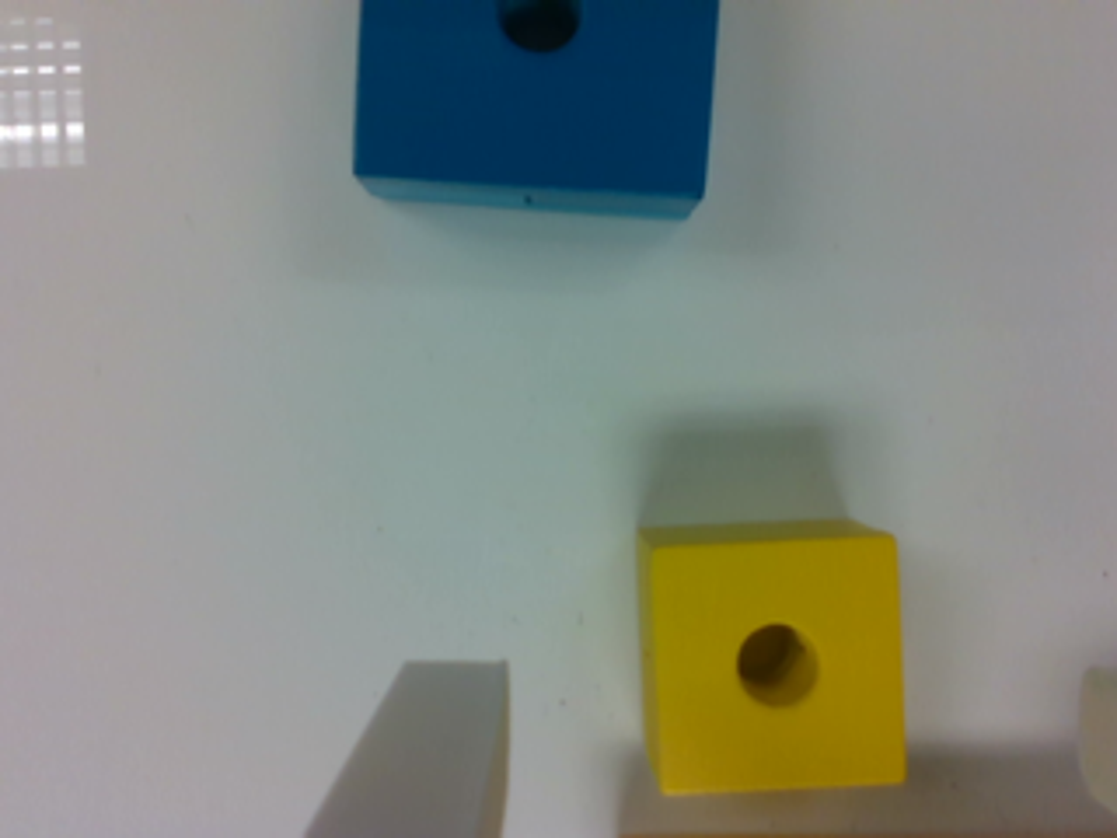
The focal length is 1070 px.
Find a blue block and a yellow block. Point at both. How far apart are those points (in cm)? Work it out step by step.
Blue block: at (591, 123), depth ≈ 20.3 cm
Yellow block: at (769, 633), depth ≈ 22.5 cm
Gap across the image ≈ 10.8 cm
Depth gap = 22.5 - 20.3 = 2.2 cm
Total distance = sqrt(gap across the image^2 + depth gap^2) = sqrt(10.8^2 + 2.2^2) = 11.0 cm
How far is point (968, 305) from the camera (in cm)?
23.5
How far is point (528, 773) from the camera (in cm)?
23.4
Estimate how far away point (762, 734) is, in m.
0.206
